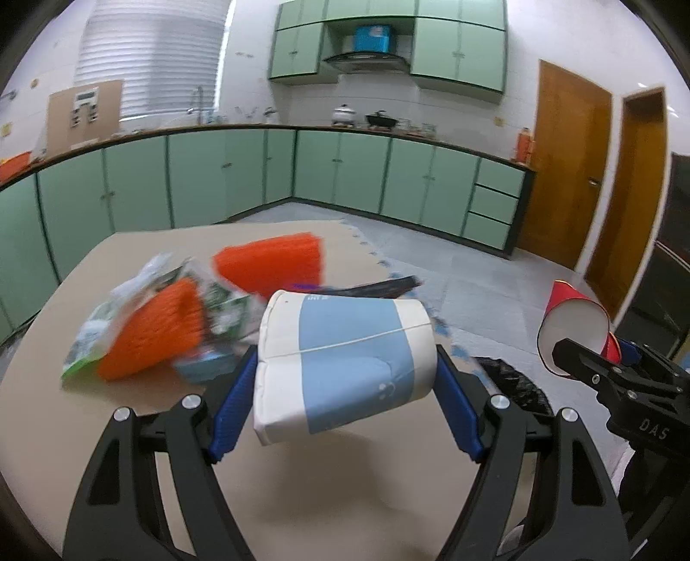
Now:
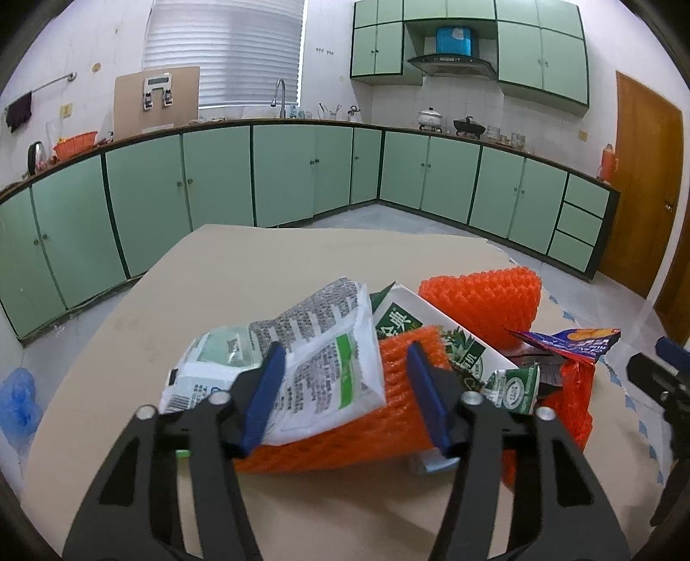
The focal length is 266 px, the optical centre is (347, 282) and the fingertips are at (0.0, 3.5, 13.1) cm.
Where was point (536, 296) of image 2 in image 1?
[312, 253]
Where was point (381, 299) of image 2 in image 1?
[181, 269]
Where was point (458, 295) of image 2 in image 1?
[239, 259]
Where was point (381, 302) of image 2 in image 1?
[180, 271]
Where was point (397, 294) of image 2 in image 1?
[191, 263]
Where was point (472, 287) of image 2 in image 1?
[249, 251]
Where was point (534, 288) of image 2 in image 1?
[309, 246]
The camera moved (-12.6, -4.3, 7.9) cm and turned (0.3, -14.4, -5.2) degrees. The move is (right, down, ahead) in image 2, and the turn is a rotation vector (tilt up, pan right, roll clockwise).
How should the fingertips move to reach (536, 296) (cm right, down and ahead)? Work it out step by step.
Match in image 1: (312, 253)
Lens distortion: too large to triangulate
Depth by eye ≈ 18.2 cm
Right of the camera ≈ 15.9 cm
Down from the camera ≈ 1.1 cm
Offset = (right, down, depth) − fingertips = (15.9, 1.1, 18.2) − (0.0, 3.5, 13.1) = (15.9, -2.4, 5.1) cm
Is that point where the fingertips would close? no
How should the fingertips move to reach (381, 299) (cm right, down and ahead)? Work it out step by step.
Match in image 1: (181, 269)
Lens distortion: too large to triangulate
Depth by eye ≈ 18.3 cm
Right of the camera = (x − centre x) × depth / focal length = (381 − 347) × 18.3 / 266 = 2.3 cm
Down from the camera = (y − centre y) × depth / focal length = (299 − 282) × 18.3 / 266 = 1.2 cm
Offset = (right, down, depth) − fingertips = (2.3, 1.2, 18.3) − (0.0, 3.5, 13.1) = (2.3, -2.3, 5.2) cm
Is that point where the fingertips would close? no
